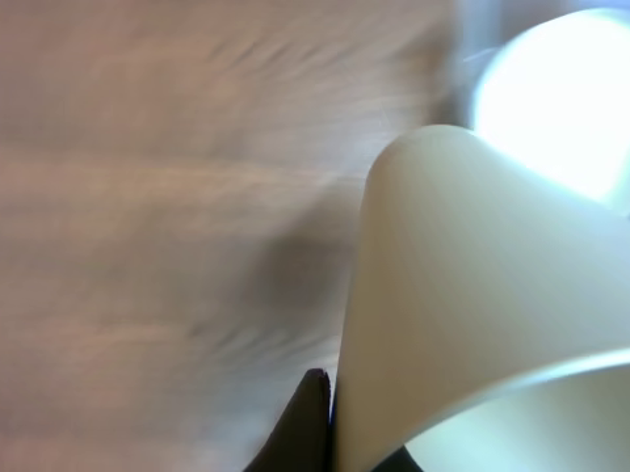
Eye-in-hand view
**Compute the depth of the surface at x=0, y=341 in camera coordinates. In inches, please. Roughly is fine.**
The camera is 17 in from the surface at x=0, y=341.

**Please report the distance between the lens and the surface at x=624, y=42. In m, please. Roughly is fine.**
Maybe 0.32 m.

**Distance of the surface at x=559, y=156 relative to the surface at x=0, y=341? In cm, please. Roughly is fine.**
Roughly 57 cm in a straight line.

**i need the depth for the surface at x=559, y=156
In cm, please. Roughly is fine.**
About 38 cm from the camera.

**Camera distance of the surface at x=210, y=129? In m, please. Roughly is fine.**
0.43 m or so.

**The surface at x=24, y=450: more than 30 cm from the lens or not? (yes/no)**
yes

